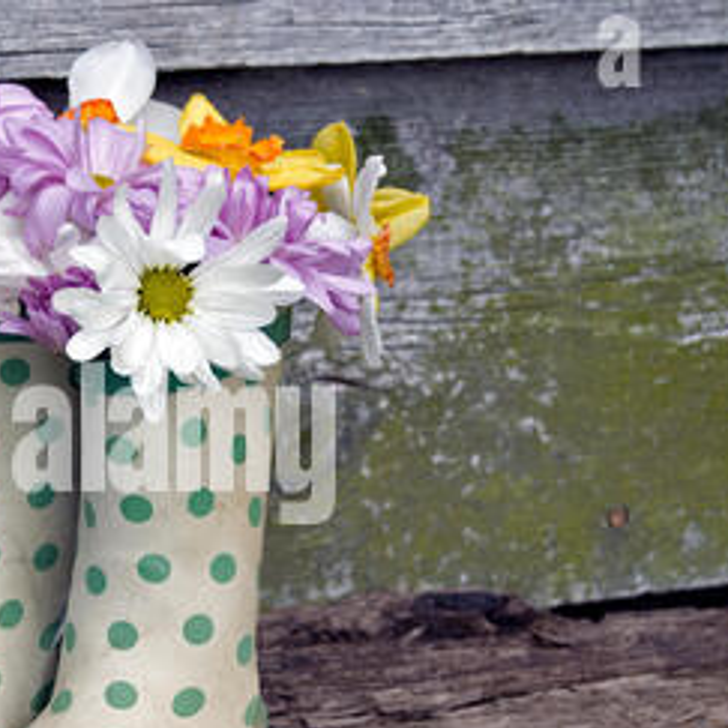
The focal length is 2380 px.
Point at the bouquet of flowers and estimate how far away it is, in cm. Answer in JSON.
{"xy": [109, 214], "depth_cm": 81.0}
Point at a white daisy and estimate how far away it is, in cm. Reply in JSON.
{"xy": [178, 295], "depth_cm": 80.8}
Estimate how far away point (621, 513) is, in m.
1.11
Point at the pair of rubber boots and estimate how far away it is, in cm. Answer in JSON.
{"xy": [55, 639], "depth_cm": 90.5}
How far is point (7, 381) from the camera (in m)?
0.88
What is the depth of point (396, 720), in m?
0.97
